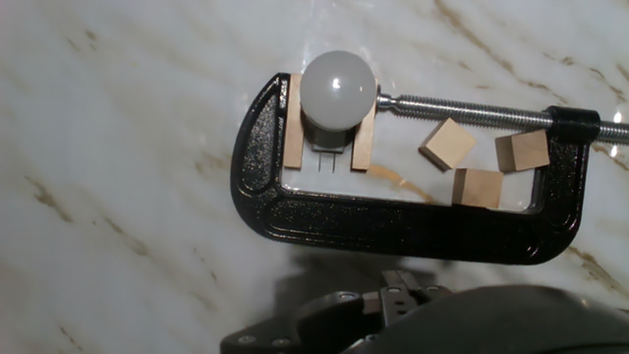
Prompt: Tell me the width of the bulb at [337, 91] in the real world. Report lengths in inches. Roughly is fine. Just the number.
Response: 2

